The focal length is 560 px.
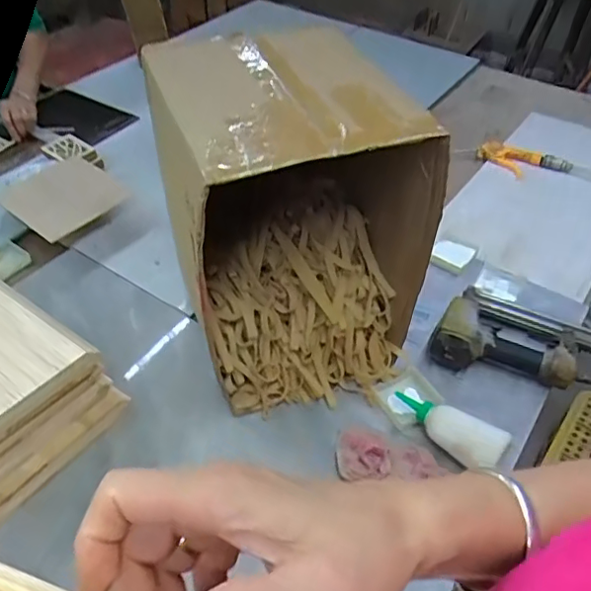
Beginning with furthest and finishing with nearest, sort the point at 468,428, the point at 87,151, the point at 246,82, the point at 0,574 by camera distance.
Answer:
the point at 87,151
the point at 468,428
the point at 246,82
the point at 0,574

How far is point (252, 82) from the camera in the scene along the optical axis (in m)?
0.600

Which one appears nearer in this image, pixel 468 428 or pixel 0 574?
pixel 0 574

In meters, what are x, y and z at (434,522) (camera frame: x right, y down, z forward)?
(0.059, 0.096, 0.235)

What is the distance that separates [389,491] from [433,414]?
50.6 cm

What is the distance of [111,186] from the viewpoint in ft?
3.219

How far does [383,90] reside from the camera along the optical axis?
0.620m

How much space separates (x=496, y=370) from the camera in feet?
2.637

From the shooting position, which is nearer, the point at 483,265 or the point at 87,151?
the point at 483,265

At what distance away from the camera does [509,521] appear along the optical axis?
25.2 cm

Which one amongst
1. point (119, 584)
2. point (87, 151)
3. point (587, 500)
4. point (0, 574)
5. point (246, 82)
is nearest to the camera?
point (0, 574)

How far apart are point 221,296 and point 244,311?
0.115 feet

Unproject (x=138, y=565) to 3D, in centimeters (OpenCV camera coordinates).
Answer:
(-6.5, 11.2, 23.0)

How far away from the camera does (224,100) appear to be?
57.4 cm

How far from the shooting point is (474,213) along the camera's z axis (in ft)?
3.749

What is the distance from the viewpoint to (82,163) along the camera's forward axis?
1.034m

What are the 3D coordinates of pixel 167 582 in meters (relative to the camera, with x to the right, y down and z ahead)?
(-0.056, 0.126, 0.244)

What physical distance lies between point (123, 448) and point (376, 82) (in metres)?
0.565

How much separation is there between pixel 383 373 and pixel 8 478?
493 millimetres

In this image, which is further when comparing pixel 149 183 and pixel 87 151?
pixel 87 151

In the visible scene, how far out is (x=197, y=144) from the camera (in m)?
0.506

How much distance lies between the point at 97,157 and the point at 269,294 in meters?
0.561

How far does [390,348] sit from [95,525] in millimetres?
617
